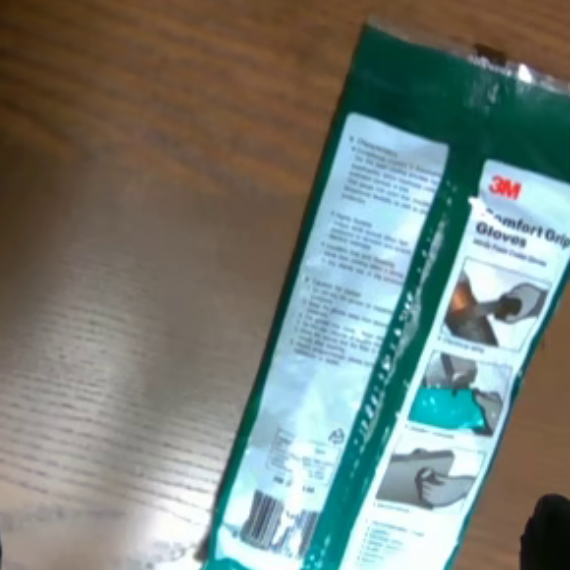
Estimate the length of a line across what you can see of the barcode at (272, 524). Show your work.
Actual span ≈ 3.4 cm
Endpoints: (249, 516), (308, 538)
Span in pixels = √((308 - 249)² + (538 - 516)²) = 63 px
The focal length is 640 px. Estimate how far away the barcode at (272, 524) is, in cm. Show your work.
Depth = focal length × actual span / span in pixels = 640 × 3.4 / 63 = 34.5 cm
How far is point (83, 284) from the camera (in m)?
0.319
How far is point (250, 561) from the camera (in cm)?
34.8
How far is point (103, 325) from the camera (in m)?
0.325
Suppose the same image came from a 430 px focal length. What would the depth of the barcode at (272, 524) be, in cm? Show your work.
Depth = focal length × actual span / span in pixels = 430 × 3.4 / 63 = 23.2 cm
